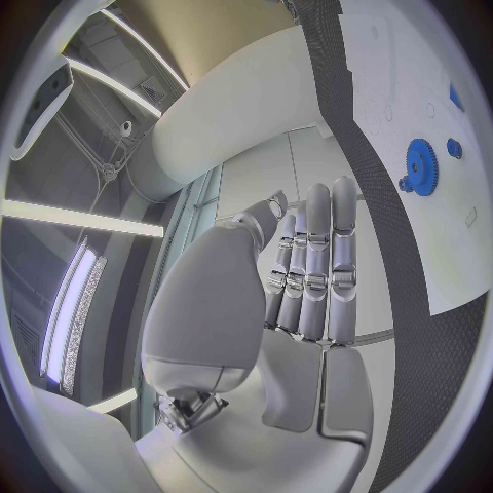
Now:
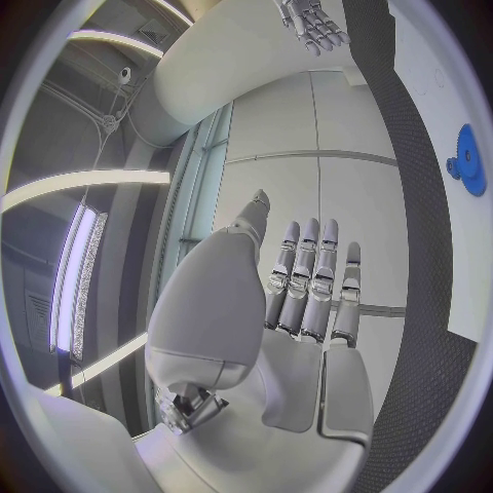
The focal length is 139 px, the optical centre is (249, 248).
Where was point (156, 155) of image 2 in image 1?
[150, 210]
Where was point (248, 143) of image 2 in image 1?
[236, 200]
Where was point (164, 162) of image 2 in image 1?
[158, 217]
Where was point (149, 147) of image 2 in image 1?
[144, 201]
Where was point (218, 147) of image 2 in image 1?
[209, 205]
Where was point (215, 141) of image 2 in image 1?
[206, 199]
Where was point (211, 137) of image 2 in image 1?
[202, 195]
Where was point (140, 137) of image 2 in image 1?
[136, 190]
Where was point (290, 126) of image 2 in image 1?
[273, 182]
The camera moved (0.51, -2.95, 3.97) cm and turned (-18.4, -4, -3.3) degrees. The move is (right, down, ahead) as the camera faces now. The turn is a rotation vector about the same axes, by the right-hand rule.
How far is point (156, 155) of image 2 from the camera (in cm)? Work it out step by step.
In image 1: (150, 210)
Lens distortion: too large to triangulate
Depth by eye ~ 166.6 cm
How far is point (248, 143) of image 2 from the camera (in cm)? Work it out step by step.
In image 1: (236, 200)
Lens distortion: too large to triangulate
Depth by eye ~ 123.7 cm
